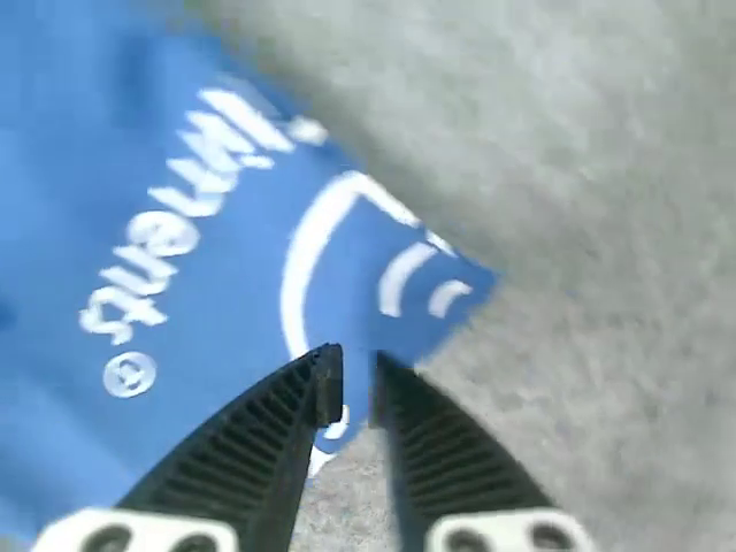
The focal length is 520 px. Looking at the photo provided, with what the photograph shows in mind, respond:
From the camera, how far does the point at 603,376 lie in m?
0.17

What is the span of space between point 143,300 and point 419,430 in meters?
0.10

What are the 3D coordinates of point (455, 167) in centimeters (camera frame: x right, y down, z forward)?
(2.1, -3.0, 14.4)

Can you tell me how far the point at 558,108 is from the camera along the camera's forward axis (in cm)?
13.9

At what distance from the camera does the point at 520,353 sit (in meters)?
0.17

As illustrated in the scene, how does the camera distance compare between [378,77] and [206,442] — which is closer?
[206,442]

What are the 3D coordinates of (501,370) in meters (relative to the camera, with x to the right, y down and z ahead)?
(0.040, 0.031, 0.168)

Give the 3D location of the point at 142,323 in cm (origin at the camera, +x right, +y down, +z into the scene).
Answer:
(-7.1, 1.4, 15.7)

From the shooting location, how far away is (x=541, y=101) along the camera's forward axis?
13.8cm

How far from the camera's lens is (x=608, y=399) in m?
0.17

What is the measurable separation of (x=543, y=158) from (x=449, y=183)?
0.087 ft

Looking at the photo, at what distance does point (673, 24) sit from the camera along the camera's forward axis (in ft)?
0.43

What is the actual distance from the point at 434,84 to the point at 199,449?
10.3cm

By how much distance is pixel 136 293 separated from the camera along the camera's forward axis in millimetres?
154

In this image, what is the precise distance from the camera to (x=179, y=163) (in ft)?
0.46

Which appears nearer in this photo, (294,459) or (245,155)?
(294,459)

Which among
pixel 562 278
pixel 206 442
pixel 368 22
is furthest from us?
pixel 562 278

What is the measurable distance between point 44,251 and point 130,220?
0.03m

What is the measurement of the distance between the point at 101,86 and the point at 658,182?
0.15 meters

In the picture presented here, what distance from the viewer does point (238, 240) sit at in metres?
0.15

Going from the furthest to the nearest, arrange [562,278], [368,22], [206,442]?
1. [562,278]
2. [368,22]
3. [206,442]

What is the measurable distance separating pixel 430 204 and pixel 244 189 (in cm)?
5.2
